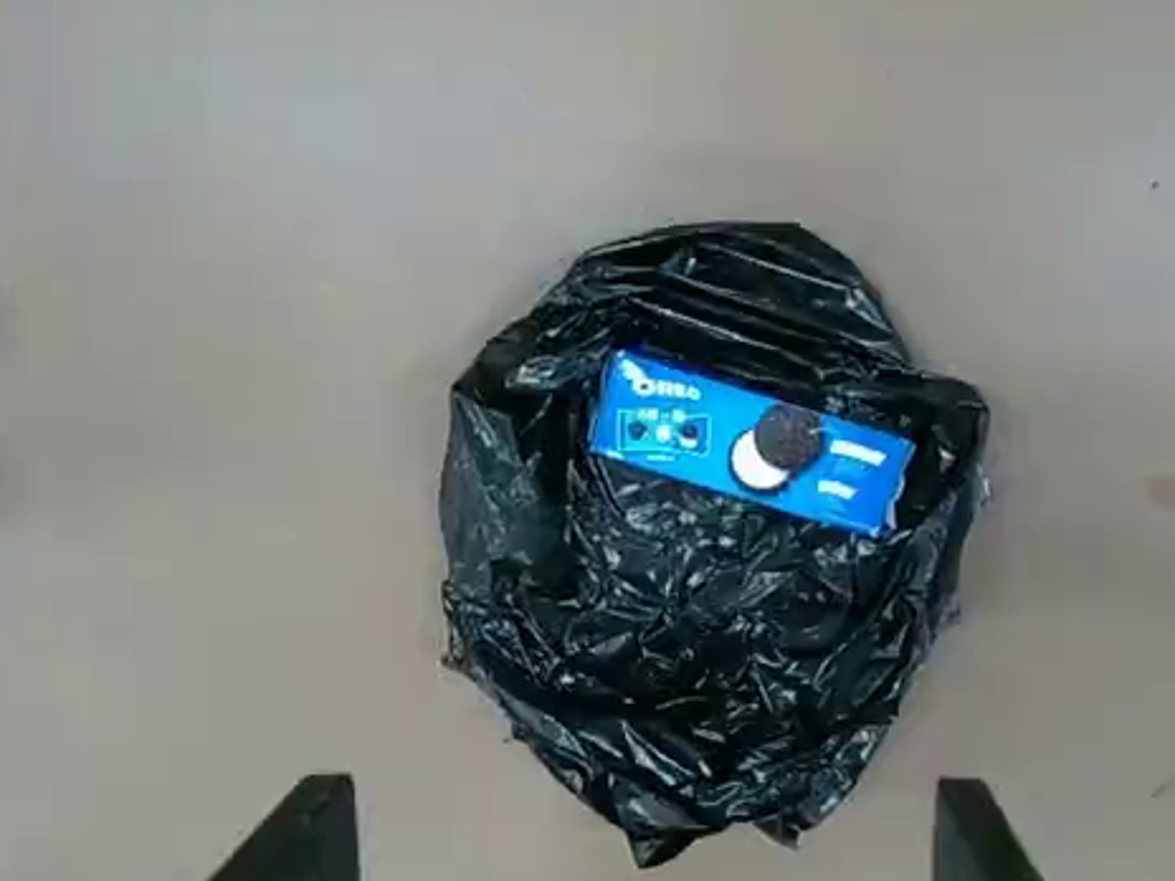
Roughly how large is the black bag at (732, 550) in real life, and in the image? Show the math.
Real size ≈ 33.2 cm
Endpoints: (512, 321), (893, 718)
Apparent size = √((893 − 512)² + (718 − 321)²) = 550 px
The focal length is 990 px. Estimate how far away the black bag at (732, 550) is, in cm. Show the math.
Depth = focal length × real size ÷ apparent size = 990 × 33.2 ÷ 550 = 59.8 cm
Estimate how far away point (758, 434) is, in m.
0.561
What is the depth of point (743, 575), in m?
0.631
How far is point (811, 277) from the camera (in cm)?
56.2
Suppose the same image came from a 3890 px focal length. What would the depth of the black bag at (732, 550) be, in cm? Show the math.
Depth = focal length × real size ÷ apparent size = 3890 × 33.2 ÷ 550 = 234.8 cm
